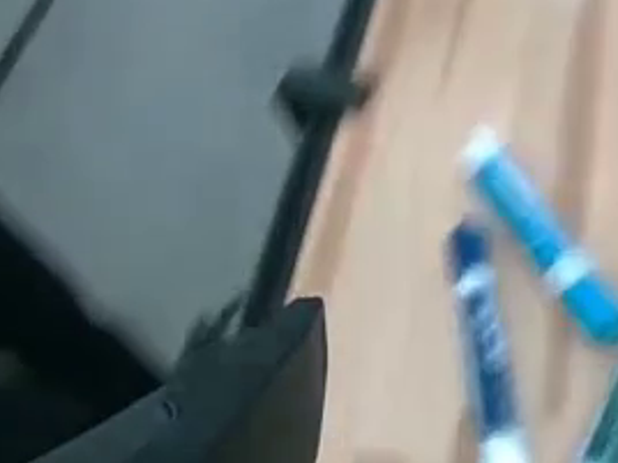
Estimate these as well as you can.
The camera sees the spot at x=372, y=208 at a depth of 38.7 centimeters.
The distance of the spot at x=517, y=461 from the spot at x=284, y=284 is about 14.9 centimeters.
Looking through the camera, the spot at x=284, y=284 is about 38.5 centimeters away.
